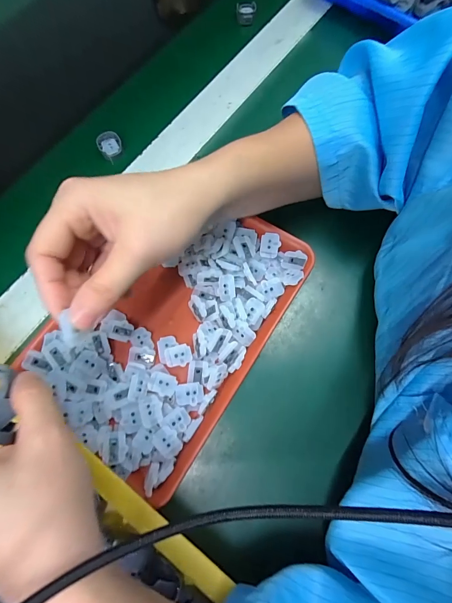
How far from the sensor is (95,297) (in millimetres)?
164

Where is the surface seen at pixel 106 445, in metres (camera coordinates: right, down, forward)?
(-0.086, 0.103, 0.223)

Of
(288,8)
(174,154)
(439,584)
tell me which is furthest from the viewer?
(288,8)

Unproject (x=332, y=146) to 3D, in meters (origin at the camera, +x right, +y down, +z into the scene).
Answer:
(0.075, -0.110, 0.222)

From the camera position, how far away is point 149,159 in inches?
12.88

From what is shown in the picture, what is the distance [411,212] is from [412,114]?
0.064 metres

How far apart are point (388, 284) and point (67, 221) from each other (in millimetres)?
221

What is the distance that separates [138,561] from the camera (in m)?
0.202

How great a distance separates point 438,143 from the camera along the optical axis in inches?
8.02

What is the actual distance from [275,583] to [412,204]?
0.842 ft

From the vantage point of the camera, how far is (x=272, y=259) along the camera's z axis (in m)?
0.278

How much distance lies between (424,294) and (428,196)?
0.236ft

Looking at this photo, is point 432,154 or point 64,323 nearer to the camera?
point 64,323

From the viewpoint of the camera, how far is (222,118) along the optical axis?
0.345 m

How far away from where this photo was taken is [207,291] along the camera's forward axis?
27.3 cm

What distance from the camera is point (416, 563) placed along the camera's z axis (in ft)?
0.532

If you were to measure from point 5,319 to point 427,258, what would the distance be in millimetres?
344

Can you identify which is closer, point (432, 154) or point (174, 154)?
point (432, 154)

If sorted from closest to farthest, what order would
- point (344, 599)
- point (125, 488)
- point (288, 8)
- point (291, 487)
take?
point (344, 599)
point (125, 488)
point (291, 487)
point (288, 8)

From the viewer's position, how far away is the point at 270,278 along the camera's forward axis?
268 mm

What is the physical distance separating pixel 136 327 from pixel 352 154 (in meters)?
0.214

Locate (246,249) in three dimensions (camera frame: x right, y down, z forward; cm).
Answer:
(1.7, -4.6, 27.1)

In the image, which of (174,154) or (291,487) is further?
(174,154)
